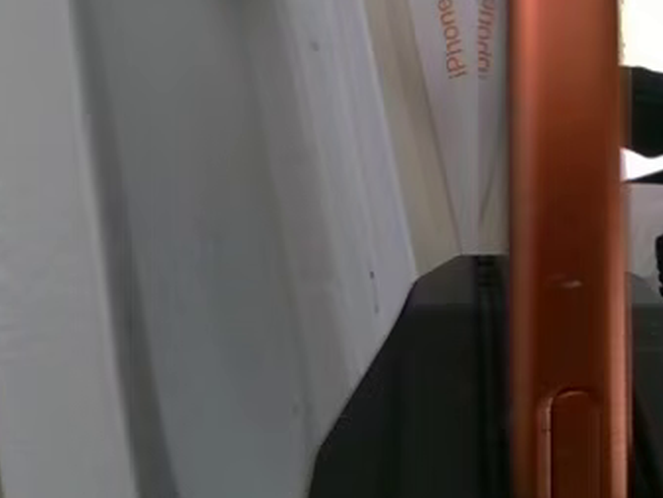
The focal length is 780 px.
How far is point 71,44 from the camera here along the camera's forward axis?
118mm

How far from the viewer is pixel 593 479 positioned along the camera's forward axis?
0.06 metres

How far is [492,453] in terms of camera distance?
63mm

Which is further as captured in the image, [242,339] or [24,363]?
[242,339]

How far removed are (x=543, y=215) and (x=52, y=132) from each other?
0.08 meters

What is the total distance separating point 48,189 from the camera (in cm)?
11.0

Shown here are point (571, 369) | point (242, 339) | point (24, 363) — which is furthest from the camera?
point (242, 339)

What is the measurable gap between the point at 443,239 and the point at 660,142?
90 millimetres

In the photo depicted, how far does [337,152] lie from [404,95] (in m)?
0.07

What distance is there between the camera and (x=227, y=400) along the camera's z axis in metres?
0.14

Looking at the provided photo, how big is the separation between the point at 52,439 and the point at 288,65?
11.0cm

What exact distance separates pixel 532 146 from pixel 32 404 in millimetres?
73

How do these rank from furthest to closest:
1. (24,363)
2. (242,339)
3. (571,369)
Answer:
(242,339)
(24,363)
(571,369)

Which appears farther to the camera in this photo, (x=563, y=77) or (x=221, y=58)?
(x=221, y=58)

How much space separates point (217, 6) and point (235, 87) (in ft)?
0.06

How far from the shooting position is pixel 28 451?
0.10 meters

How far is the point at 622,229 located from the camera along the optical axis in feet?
0.19

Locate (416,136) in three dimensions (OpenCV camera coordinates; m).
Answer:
(0.029, -0.038, 0.260)

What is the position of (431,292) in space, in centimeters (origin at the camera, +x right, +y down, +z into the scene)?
(1.1, 0.5, 8.3)

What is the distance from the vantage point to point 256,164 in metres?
0.17

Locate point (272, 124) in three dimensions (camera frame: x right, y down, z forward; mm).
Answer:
(-13, -28, 175)

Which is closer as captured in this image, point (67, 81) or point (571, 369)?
point (571, 369)

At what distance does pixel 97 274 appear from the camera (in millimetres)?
112
